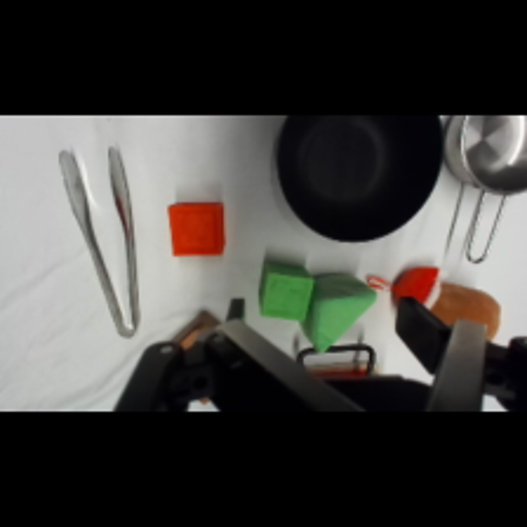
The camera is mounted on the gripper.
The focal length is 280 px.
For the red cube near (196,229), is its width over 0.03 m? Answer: Yes.
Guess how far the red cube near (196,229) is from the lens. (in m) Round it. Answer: About 0.32 m.
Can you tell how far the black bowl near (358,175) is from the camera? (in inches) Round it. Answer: About 14 in.
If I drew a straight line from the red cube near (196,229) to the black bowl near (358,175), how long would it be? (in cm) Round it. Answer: About 21 cm.
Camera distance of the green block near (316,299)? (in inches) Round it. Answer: About 13 in.
